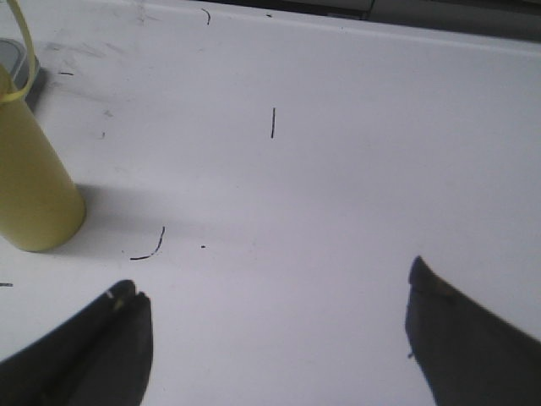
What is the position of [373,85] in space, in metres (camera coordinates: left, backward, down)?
(-0.115, -0.457, -0.118)

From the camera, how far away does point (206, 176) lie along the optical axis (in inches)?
14.85

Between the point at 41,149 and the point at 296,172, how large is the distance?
210 millimetres

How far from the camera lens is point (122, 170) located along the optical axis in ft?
1.219

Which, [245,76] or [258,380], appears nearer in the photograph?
[258,380]

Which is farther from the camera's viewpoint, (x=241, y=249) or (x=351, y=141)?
(x=351, y=141)

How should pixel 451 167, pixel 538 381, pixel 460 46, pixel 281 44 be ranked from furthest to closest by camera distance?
pixel 460 46, pixel 281 44, pixel 451 167, pixel 538 381

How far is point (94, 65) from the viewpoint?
16.87 inches

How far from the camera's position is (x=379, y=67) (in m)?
0.472

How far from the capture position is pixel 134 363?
0.345ft

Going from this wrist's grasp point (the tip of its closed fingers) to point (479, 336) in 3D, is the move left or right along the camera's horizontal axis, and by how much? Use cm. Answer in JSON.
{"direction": "right", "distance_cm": 3.7}

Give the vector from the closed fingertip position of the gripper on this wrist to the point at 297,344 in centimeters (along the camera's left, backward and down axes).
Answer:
(-1.9, -19.6, 8.1)

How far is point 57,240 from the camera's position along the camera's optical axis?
32.6cm

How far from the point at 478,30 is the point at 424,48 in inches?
3.24

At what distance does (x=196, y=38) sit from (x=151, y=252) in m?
0.254

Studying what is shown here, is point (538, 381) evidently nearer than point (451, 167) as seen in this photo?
Yes

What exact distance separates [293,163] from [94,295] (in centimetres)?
20.3

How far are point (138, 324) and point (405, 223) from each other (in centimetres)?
31.1

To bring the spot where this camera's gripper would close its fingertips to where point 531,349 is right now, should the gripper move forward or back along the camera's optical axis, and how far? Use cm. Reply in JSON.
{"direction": "back", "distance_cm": 4.1}

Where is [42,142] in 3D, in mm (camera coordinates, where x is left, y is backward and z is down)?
(142, -265, -32)

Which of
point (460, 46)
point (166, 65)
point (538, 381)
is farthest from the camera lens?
point (460, 46)

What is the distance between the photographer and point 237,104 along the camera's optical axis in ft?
1.388

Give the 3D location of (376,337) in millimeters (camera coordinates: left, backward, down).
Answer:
(-83, -322, 110)

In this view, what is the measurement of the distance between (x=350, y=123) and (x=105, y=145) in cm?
23.9

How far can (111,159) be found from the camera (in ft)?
1.232

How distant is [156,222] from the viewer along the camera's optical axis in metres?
0.350

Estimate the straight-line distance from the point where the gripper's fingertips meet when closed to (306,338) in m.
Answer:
0.215
